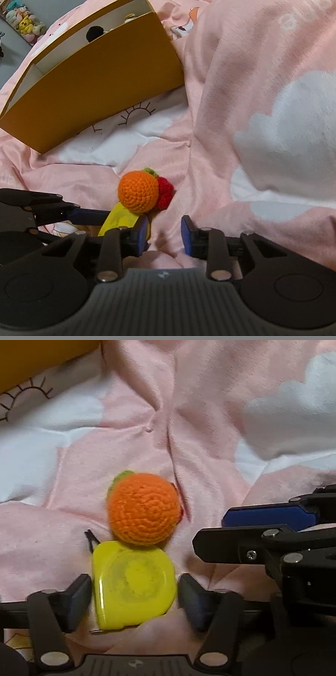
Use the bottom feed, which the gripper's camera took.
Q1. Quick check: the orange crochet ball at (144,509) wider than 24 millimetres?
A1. yes

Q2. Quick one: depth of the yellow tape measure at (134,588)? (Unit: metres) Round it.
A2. 0.14

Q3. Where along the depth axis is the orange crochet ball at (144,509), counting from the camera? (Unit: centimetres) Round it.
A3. 15

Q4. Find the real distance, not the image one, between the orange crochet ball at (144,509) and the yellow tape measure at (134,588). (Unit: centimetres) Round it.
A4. 4

